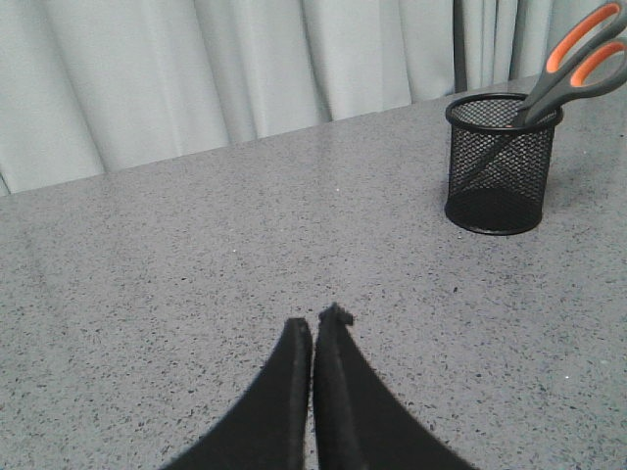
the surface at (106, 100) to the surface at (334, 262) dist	38.0 cm
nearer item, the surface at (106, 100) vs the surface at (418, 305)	the surface at (418, 305)
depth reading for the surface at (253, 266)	40.2 cm
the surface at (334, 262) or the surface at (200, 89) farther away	the surface at (200, 89)
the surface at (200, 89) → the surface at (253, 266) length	29.4 cm
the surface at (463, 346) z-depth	30.9 cm
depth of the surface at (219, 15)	59.5 cm
